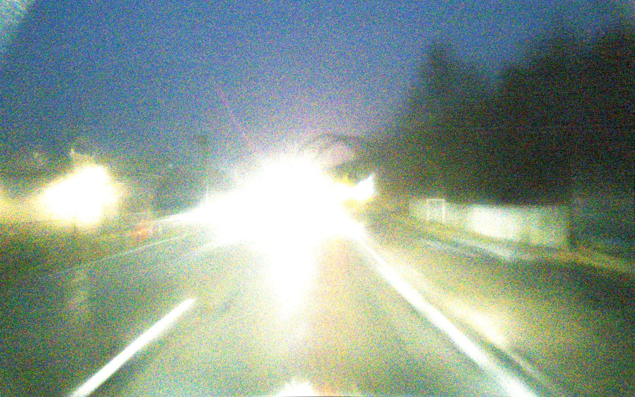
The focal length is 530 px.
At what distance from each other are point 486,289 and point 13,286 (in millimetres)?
8590

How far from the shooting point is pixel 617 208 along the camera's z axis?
33.2 feet

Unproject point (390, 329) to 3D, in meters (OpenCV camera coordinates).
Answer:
(0.82, 1.55, 6.44)

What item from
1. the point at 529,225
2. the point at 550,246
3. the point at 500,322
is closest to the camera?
the point at 500,322

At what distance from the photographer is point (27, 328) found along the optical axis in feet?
21.3

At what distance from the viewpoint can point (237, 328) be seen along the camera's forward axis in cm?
672

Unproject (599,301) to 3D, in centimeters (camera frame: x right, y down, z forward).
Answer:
(360, 131, 693)

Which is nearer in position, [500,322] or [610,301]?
[500,322]

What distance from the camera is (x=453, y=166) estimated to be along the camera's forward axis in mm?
34378

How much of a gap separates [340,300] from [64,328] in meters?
3.74

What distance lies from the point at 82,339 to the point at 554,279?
23.1ft

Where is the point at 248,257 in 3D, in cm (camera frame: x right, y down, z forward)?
(-195, 157, 1406)

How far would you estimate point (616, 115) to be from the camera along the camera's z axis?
9715 mm

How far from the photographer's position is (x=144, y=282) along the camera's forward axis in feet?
33.7

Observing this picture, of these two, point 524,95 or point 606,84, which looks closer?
point 606,84

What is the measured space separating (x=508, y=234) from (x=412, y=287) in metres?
7.86

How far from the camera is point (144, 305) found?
26.1ft

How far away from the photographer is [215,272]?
1118cm

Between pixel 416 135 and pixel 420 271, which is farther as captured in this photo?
pixel 416 135

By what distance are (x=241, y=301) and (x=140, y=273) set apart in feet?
14.9

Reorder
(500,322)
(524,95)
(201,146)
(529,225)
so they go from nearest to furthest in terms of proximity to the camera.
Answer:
1. (500,322)
2. (529,225)
3. (201,146)
4. (524,95)

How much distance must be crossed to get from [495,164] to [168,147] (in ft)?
97.7

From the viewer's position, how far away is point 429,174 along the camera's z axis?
115 ft
